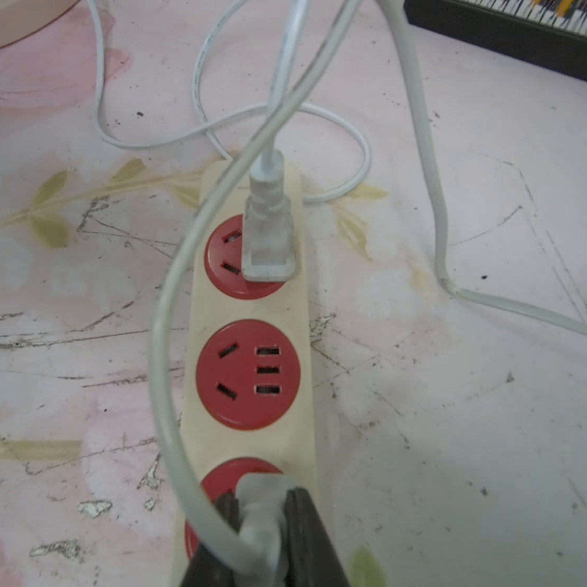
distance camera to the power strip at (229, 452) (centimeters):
11.7
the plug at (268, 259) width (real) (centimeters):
1.5
